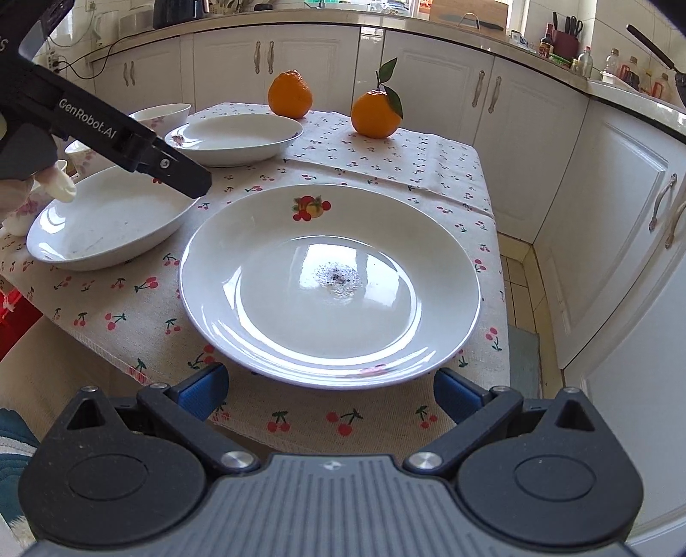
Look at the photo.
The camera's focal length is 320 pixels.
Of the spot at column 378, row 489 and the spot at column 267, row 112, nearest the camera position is the spot at column 378, row 489.
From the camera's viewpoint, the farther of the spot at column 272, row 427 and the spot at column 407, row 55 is the spot at column 407, row 55.
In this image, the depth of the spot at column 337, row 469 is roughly 53 millimetres.
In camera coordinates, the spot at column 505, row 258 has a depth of 1203 millimetres.
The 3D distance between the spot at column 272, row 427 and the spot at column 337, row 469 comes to 97 millimetres.
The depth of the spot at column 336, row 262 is 223 millimetres.
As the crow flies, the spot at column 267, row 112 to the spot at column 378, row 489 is 644 millimetres.
